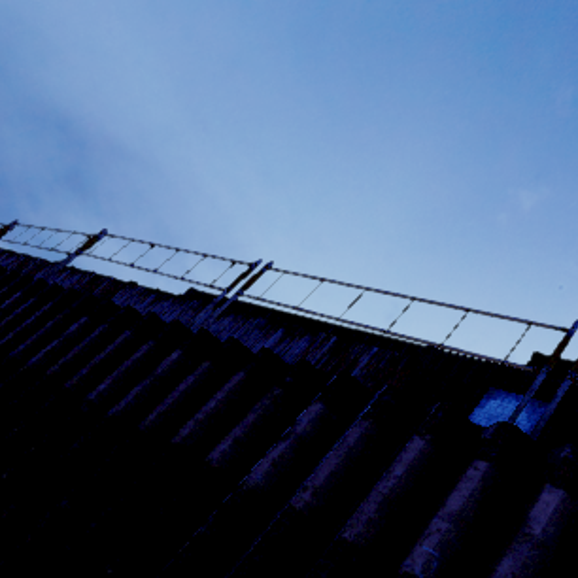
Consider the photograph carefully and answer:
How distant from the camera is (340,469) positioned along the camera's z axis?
4.15m

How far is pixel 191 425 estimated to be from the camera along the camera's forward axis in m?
5.18

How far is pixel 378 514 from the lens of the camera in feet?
12.2

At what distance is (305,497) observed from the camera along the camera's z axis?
403cm

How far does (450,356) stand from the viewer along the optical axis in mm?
8214

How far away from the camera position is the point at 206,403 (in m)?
5.35

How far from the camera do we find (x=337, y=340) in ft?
31.2
